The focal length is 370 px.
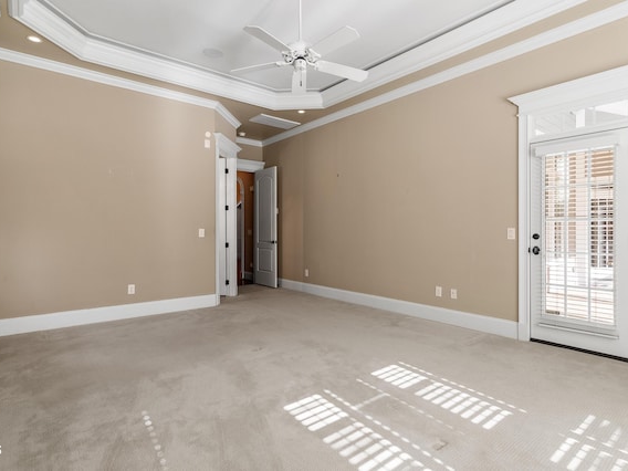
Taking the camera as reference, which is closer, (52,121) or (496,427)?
(496,427)

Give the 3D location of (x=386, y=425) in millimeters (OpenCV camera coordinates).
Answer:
(427, 1118, 2162)

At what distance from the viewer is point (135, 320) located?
4719mm

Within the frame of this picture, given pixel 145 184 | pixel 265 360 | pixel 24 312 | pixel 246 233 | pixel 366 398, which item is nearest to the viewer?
pixel 366 398

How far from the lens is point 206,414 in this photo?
2.30 m

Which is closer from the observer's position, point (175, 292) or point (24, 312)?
point (24, 312)

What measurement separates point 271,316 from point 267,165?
3897mm

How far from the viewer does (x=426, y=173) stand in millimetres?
4729

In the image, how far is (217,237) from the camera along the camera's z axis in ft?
18.9

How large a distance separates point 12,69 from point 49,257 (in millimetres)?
2117

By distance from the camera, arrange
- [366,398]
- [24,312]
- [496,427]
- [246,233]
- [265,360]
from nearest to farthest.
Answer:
[496,427] < [366,398] < [265,360] < [24,312] < [246,233]

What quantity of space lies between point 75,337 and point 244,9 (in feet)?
12.4

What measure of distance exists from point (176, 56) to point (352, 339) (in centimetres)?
401

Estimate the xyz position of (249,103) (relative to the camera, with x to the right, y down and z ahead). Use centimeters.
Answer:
(-98, -200, 558)

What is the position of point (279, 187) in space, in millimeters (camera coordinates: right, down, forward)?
(-700, -967, 7414)

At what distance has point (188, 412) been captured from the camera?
231 centimetres

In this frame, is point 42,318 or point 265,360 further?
point 42,318

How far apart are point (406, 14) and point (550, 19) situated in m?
1.30

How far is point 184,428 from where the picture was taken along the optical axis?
2.13 metres

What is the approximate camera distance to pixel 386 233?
5270 millimetres

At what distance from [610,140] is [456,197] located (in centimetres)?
155

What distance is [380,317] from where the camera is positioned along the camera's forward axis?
15.6 feet

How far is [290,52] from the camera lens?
3287mm
